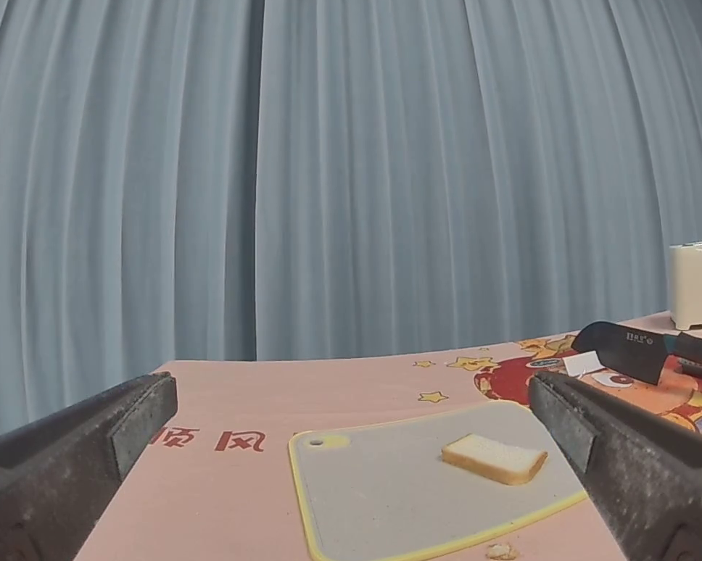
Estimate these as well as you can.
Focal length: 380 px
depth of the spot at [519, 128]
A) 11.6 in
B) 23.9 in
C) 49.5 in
C) 49.5 in
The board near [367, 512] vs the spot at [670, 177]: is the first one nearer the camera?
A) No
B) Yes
B) Yes
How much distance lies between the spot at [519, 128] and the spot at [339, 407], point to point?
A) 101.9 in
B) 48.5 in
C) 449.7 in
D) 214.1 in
B) 48.5 in
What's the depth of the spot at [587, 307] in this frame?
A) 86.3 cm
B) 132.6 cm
B) 132.6 cm
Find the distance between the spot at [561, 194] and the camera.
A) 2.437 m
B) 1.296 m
B) 1.296 m
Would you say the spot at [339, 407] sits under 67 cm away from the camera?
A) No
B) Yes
B) Yes
